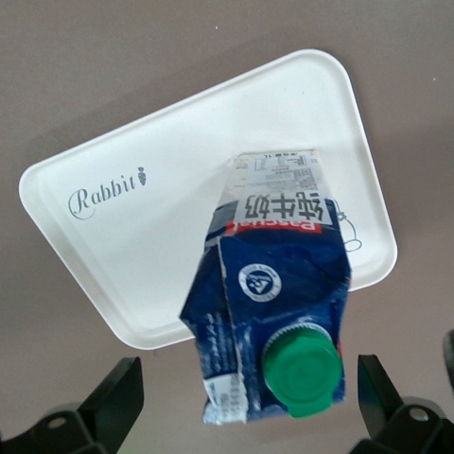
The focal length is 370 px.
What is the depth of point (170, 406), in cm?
44.9
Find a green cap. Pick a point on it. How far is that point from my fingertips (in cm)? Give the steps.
Where the fingertips would meet: at (250, 361), depth: about 16.4 cm
Green cap: at (301, 361), depth: about 12.2 cm
Forward = object depth - fingertip depth = 12.2 - 16.4 = -4.2 cm
Right of the fingertips: about 2.0 cm
Down from the fingertips: about -1.5 cm
Total distance = sqrt(forward^2 + right^2 + down^2) = sqrt((-4.2)^2 + 2.0^2 + (-1.5)^2) = 4.9 cm
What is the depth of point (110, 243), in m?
0.354
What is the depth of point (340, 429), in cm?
46.1
